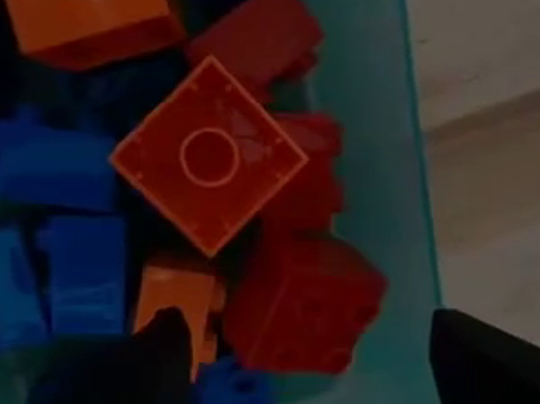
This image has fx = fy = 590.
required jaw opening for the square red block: 0.032 m.
